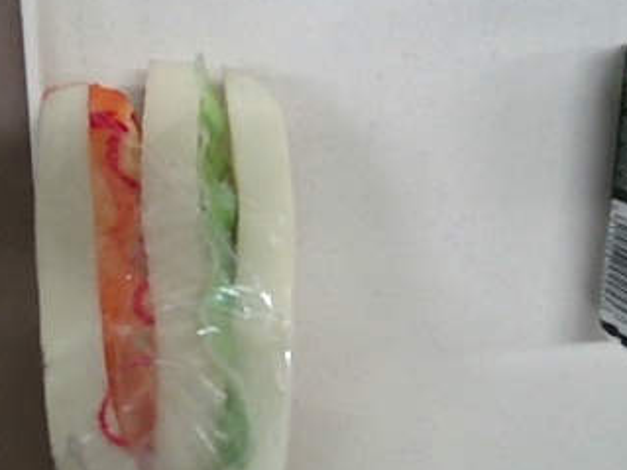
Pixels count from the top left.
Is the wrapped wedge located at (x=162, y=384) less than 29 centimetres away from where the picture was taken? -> yes
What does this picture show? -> A plastic-wrapped item that looks like a sandwich lies on a pale surface, with part of a dark package with a barcode at the right edge.
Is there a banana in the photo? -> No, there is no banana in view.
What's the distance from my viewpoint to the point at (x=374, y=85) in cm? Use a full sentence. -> Looking through the camera, the point at (x=374, y=85) is about 19.0 centimetres away.
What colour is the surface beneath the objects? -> Off-white
